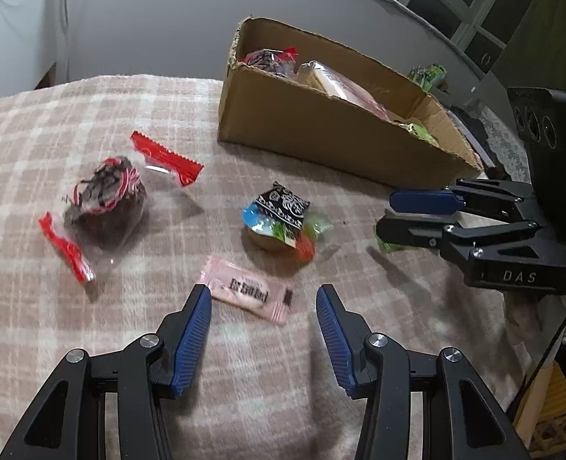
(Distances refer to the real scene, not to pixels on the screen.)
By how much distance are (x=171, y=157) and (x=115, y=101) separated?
0.365 ft

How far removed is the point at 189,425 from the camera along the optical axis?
0.280 feet

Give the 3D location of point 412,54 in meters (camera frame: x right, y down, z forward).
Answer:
(0.466, -0.600, 0.677)

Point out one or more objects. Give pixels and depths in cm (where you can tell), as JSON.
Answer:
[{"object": "small jelly cup", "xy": [268, 231], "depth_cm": 12.8}, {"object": "pink-and-cream plaid blanket", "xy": [34, 144]}, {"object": "pink sachet", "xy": [249, 291], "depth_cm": 13.3}, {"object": "black-patterned candy", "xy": [283, 205], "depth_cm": 14.4}]

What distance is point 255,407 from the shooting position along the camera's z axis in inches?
3.96

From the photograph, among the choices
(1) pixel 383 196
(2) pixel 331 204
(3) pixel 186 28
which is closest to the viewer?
(2) pixel 331 204

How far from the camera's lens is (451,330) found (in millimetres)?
166

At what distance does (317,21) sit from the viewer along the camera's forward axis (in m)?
0.528

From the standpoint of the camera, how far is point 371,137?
17.4 cm

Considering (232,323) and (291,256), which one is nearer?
(232,323)

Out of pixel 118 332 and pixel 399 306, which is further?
pixel 399 306

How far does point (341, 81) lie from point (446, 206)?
0.482ft

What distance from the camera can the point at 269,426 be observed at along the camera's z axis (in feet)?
0.318

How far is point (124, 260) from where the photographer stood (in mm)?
116

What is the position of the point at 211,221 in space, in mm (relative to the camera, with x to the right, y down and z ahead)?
(-41, -5, 147)

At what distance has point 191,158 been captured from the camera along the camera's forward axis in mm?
165

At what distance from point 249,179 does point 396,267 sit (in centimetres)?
12.3

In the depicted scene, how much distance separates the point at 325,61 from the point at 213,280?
28.3 cm
